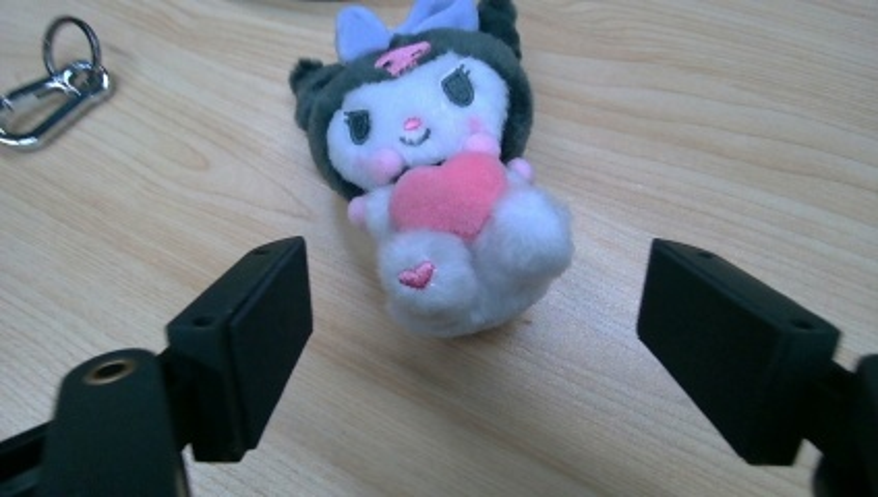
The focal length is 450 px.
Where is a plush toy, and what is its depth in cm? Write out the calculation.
Position in the image: (415, 110)
Endpoints: (336, 189), (524, 139)
Apparent size = √((524 - 336)² + (189 - 139)²) = 195 px
True size ≈ 6.1 cm
Depth = focal length · true size / apparent size = 450 · 6.1 / 195 = 14.1 cm
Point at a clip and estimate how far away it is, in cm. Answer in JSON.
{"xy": [77, 81], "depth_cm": 18.7}
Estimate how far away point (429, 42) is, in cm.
13.9
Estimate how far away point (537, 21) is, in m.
0.210
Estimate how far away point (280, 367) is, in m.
0.081
